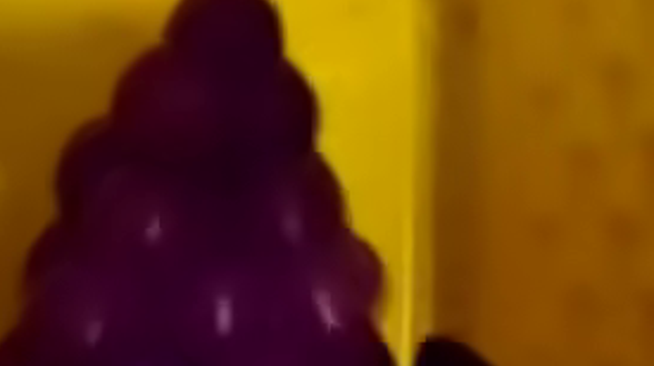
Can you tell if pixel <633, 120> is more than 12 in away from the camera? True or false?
false
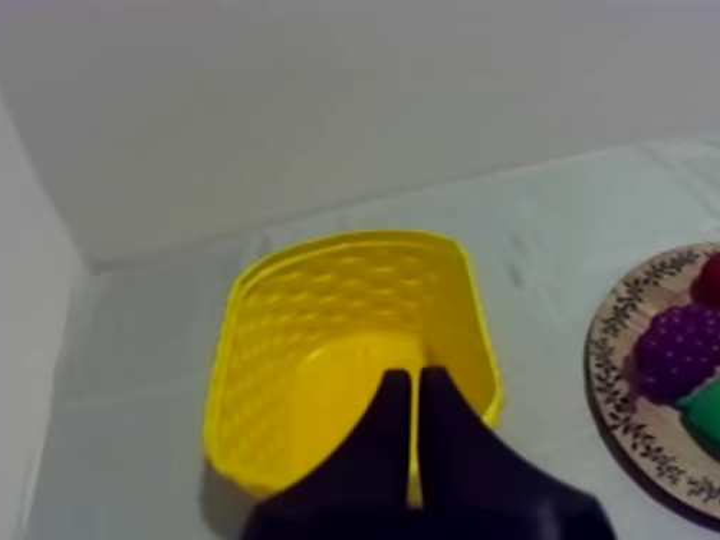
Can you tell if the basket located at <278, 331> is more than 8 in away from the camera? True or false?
true
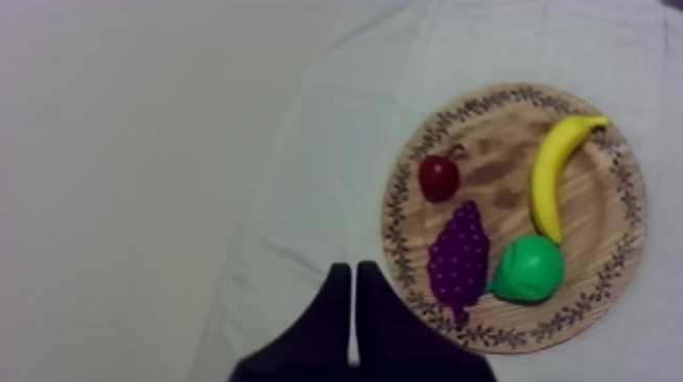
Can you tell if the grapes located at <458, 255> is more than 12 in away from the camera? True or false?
true
